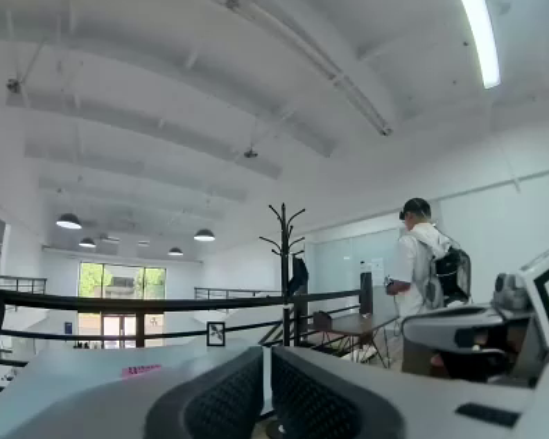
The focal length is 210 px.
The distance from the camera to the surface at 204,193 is five hundred twenty-one centimetres.
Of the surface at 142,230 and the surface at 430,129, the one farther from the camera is the surface at 142,230.
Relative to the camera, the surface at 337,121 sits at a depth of three hundred twenty-seven centimetres.
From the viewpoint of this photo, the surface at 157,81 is two hundred thirty-nine centimetres away.
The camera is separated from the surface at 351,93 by two hundred thirty-nine centimetres.
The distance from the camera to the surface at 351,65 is two hundred seventeen centimetres.
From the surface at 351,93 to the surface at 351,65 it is thirty-four centimetres.
